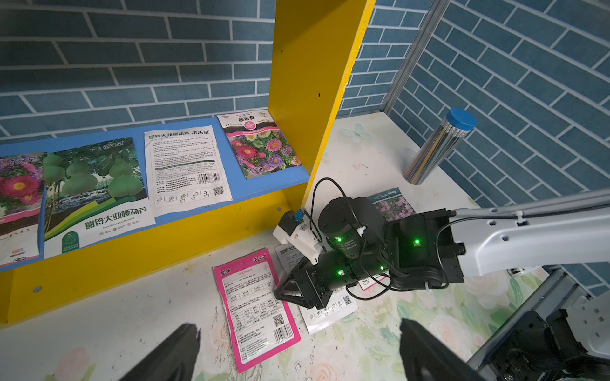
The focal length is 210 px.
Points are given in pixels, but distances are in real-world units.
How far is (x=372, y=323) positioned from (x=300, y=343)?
148mm

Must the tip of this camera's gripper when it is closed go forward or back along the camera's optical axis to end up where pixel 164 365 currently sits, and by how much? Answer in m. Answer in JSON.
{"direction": "back", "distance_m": 0.028}

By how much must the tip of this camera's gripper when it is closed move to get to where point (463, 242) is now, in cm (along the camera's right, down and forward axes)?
(18.0, -1.2, 13.7)

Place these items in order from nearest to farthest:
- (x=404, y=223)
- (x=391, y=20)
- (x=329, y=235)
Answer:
(x=329, y=235) → (x=404, y=223) → (x=391, y=20)

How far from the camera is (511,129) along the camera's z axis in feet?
1.96

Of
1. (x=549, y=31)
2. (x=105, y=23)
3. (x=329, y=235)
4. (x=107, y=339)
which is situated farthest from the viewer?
(x=549, y=31)

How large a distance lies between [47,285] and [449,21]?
3.680 feet

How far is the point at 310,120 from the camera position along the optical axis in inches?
13.96

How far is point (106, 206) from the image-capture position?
0.941 feet

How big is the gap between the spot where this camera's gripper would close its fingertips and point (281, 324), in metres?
0.33

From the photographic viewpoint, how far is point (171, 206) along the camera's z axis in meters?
0.31

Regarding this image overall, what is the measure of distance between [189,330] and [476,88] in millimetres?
885

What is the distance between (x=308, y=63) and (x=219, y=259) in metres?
0.36

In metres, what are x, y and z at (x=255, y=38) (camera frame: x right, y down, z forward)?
(-0.101, -0.365, 0.503)

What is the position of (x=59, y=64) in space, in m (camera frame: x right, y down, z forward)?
(-0.438, -0.243, 0.394)

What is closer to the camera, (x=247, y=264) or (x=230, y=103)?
(x=247, y=264)

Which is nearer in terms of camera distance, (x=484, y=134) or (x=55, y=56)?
(x=55, y=56)

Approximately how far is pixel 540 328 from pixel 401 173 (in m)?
0.43

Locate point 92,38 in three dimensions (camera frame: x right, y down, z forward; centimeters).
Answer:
(-37.3, -28.3, 38.9)

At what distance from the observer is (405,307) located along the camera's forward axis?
0.44 metres

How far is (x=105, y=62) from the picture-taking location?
0.42m

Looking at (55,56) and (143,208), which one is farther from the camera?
(55,56)

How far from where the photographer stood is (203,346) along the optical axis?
1.129ft

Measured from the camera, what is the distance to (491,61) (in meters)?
0.60

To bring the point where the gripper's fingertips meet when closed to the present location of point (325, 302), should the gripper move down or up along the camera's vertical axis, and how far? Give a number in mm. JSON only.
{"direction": "down", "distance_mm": 92}

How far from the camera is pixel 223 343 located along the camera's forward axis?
1.152 feet

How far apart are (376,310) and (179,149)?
18.29 inches
